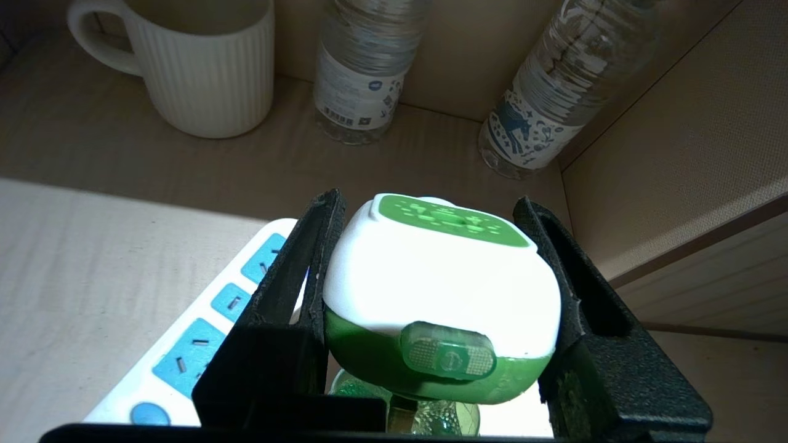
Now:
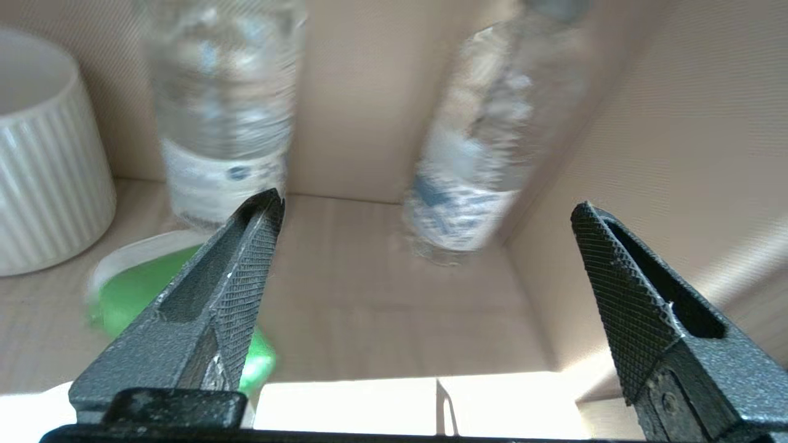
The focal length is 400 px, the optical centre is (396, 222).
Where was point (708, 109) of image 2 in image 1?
[748, 84]
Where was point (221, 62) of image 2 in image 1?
[381, 4]
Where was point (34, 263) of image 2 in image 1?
[223, 132]
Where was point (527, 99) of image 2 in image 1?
[604, 54]
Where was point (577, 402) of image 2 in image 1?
hidden
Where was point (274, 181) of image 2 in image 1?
[394, 94]
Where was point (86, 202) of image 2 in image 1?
[261, 92]
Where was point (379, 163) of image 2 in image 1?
[470, 86]
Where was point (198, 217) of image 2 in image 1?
[336, 113]
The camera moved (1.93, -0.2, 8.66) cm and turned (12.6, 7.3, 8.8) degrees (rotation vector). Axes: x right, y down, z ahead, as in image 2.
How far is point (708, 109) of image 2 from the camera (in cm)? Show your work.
Same point in image 1: (748, 84)
Lens distortion: small
Corrected for the turn = (748, 84) rotated by (-12.6, -7.3, -8.8) degrees = (635, 144)
Parallax in x = 635 - 708 = -73 px
Pixels from centre = 635 - 396 = 239 px
Depth = (focal length × move right - pixels from centre × move ahead) / parallax = (400 × 1.93 - 239 × 8.66) / (-73) = (772 - 2069.74) / (-73) = -1297.74 / (-73) = 17.8 cm
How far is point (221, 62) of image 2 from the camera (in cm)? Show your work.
Same point in image 1: (381, 4)
Lens distortion: small
Corrected for the turn = (381, 4) rotated by (-12.6, -7.3, -8.8) degrees = (308, 113)
Parallax in x = 308 - 221 = 87 px
Pixels from centre = 308 - 396 = -88 px
Depth = (focal length × move right - pixels from centre × move ahead) / parallax = (400 × 1.93 - (-88) × 8.66) / 87 = (772 - (-762.08)) / 87 = 1534.08 / 87 = 17.6 cm
